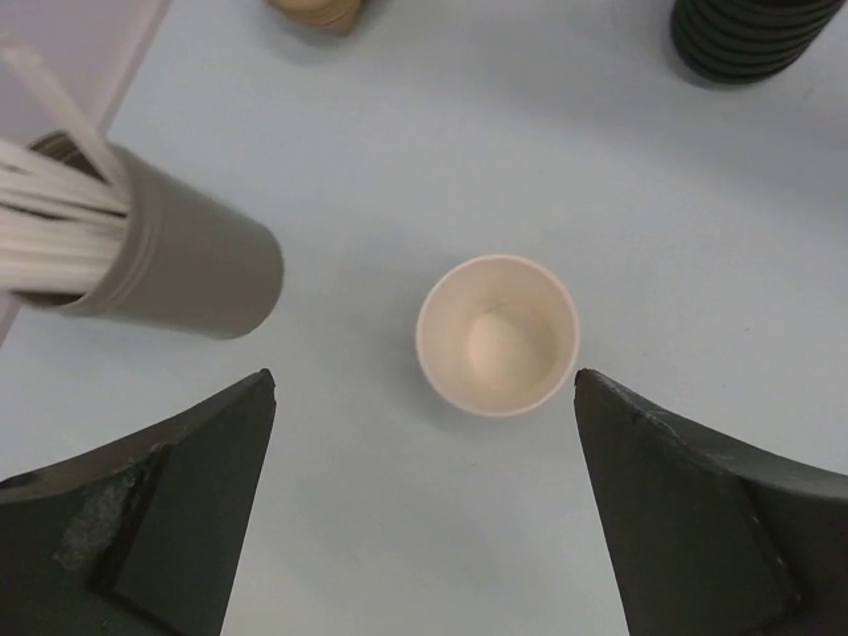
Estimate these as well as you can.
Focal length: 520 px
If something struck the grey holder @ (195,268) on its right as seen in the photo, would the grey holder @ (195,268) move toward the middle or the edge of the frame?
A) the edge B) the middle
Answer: A) the edge
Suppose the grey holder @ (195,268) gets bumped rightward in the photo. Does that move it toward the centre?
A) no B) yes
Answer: B) yes
